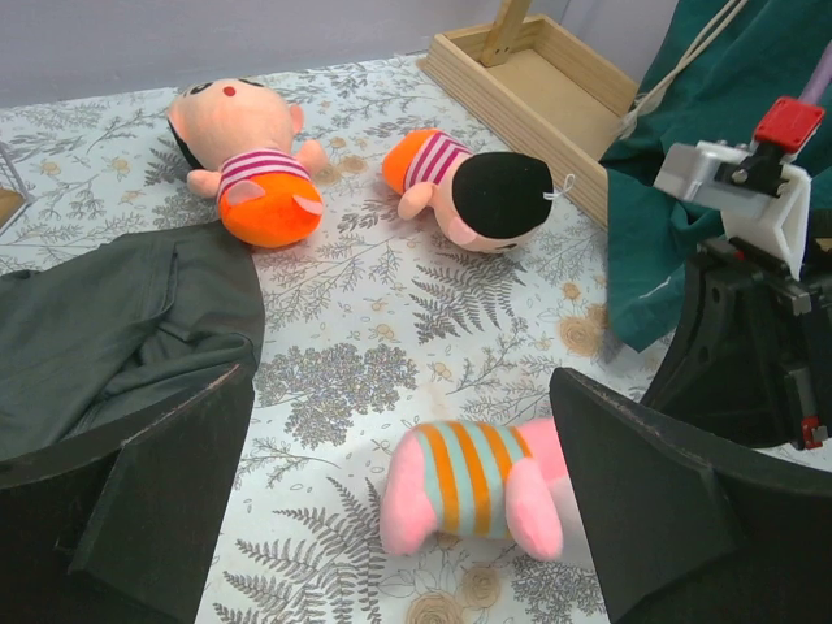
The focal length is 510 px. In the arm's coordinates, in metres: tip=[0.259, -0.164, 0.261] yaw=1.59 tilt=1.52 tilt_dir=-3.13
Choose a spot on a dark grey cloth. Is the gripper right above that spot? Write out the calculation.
Dark grey cloth: pixel (131, 324)
Going straight down, the gripper lands at: (315, 556)
Error right in the picture ≈ -0.154 m
Error up in the picture ≈ 0.144 m
Picture right, in the arm's axes = (cos(yaw), sin(yaw)) = (cos(1.59), sin(1.59)) = (-0.019, 1.000)
Picture up, in the arm's axes = (-sin(yaw), cos(yaw)) = (-1.000, -0.019)
Move = error right · picture right + error up · picture up = -0.154 · (-0.019, 1.000) + 0.144 · (-1.000, -0.019) = (-0.141, -0.157) m
Goal = tip + move = (0.259, -0.164) + (-0.141, -0.157) = (0.118, -0.321) m
Length of the move = √((-0.141)² + (-0.157)²) = 0.211 m
Lined up (within 0.02 m)? 0.211 ≥ 0.02, so no
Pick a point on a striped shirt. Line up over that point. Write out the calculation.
Striped shirt: pixel (469, 455)
Going straight down, the gripper lands at: (315, 556)
Error right in the picture ≈ 0.073 m
Error up in the picture ≈ 0.037 m
Picture right, in the arm's axes = (cos(yaw), sin(yaw)) = (cos(1.59), sin(1.59)) = (-0.019, 1.000)
Picture up, in the arm's axes = (-sin(yaw), cos(yaw)) = (-1.000, -0.019)
Move = error right · picture right + error up · picture up = 0.073 · (-0.019, 1.000) + 0.037 · (-1.000, -0.019) = (-0.038, 0.072) m
Goal = tip + move = (0.259, -0.164) + (-0.038, 0.072) = (0.221, -0.092) m
Length of the move = √((-0.038)² + 0.072²) = 0.081 m
Lined up to begin with (within 0.02 m)? 0.081 ≥ 0.02, so no
